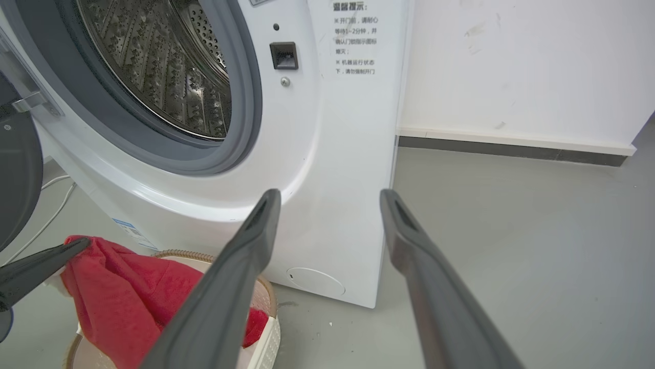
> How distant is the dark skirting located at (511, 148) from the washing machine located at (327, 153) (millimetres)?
803 millimetres
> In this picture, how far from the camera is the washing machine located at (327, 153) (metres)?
0.250 metres
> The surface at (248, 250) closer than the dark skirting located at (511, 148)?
yes
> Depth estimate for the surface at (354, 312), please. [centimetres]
50.9 centimetres
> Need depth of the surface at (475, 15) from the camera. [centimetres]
60.0 centimetres
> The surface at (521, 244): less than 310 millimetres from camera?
no
